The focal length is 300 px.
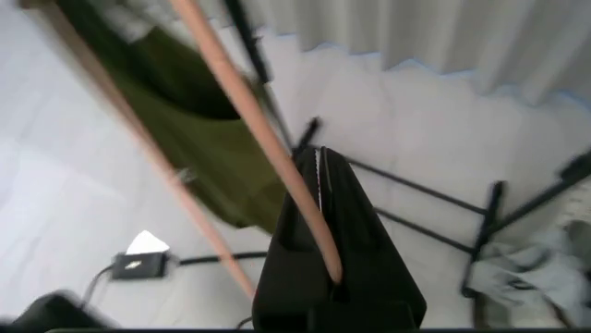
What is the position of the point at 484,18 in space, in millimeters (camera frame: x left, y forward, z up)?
(-649, 997, 498)

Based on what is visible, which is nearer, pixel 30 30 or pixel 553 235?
pixel 553 235

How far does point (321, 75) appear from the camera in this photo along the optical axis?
140.0 centimetres

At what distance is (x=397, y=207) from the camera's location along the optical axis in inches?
42.06

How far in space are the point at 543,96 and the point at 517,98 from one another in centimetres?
9.4

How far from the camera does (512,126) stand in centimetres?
110.5

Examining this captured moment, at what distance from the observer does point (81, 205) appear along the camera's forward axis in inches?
51.66

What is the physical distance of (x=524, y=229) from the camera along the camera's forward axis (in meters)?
0.946

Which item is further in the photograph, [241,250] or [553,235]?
[241,250]

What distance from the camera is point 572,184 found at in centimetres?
55.6

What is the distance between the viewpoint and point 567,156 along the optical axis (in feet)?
3.337

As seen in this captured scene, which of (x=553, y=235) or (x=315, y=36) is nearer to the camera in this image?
(x=553, y=235)

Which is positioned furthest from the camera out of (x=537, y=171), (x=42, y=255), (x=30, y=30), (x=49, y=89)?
(x=30, y=30)

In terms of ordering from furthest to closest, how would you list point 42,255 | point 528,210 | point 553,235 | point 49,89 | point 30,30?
point 30,30 → point 49,89 → point 42,255 → point 528,210 → point 553,235

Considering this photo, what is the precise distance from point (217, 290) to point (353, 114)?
2.877 ft

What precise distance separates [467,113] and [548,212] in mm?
442

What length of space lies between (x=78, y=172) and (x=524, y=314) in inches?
67.26

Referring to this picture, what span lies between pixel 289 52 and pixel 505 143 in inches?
40.55

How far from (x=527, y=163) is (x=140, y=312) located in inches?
58.19

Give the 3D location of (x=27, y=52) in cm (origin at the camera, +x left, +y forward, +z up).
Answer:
(178.1, 196.7, 75.9)

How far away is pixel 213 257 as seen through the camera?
1116 millimetres

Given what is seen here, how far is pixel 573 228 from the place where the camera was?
0.696m

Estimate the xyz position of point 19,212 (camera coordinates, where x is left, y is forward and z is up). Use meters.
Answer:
(1.257, 1.348, -0.214)
